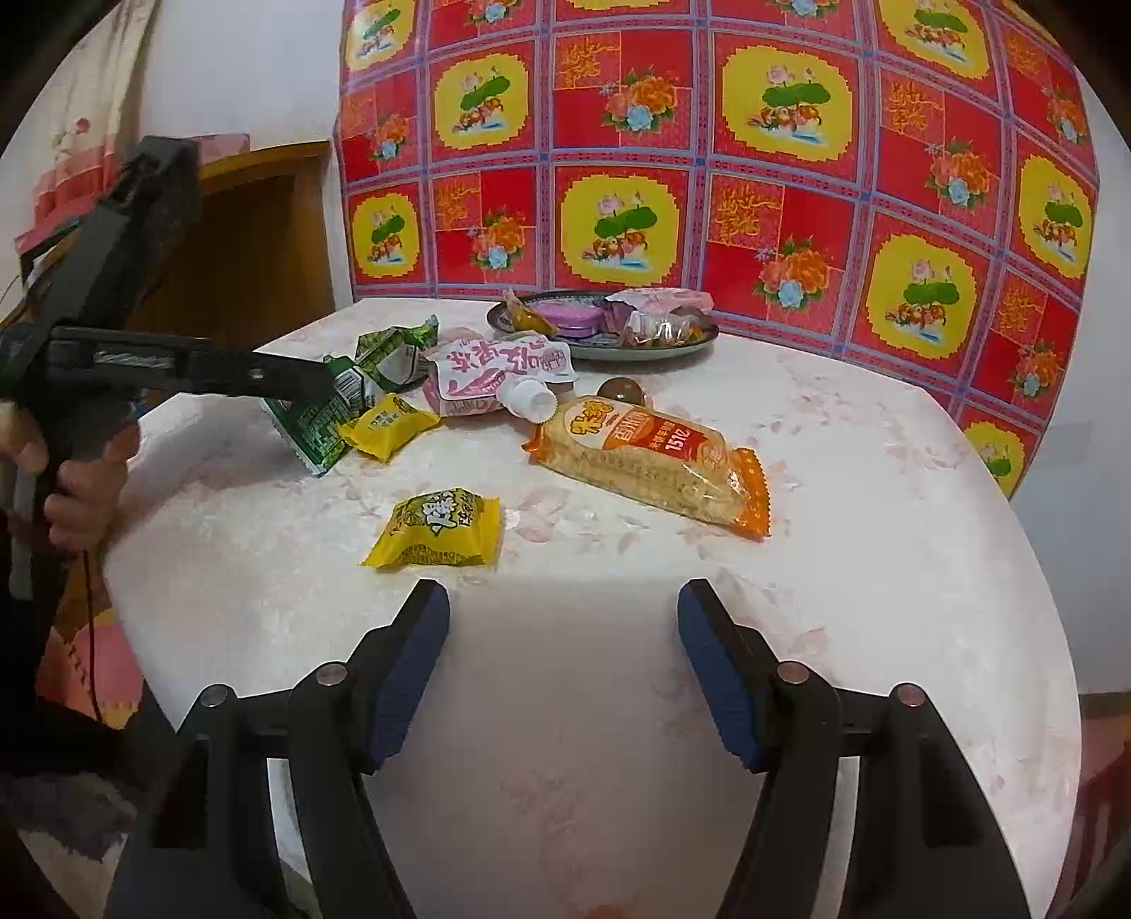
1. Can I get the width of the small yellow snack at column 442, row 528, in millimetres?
About 23 millimetres.
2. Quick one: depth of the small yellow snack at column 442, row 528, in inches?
About 5.2 inches.
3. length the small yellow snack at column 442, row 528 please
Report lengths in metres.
About 0.040 metres.
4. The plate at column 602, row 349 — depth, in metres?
About 0.250 metres.
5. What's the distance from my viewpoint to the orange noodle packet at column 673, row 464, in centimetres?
About 15.3 centimetres.
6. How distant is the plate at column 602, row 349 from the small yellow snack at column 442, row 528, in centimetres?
About 16.2 centimetres.
